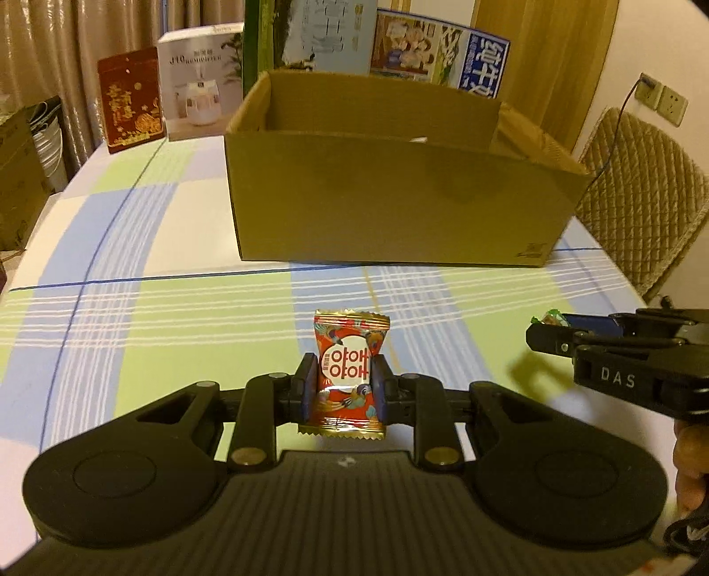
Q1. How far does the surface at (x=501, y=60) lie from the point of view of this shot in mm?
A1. Approximately 492mm.

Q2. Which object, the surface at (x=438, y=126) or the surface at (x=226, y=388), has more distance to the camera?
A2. The surface at (x=438, y=126).

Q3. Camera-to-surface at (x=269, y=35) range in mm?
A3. Approximately 381mm.

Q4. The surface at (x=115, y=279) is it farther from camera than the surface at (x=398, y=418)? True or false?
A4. True.

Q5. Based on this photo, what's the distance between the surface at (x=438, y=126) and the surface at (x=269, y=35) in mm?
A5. Approximately 287mm.

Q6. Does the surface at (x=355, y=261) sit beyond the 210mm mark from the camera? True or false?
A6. True.

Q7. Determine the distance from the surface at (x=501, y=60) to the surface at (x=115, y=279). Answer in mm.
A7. Approximately 720mm.

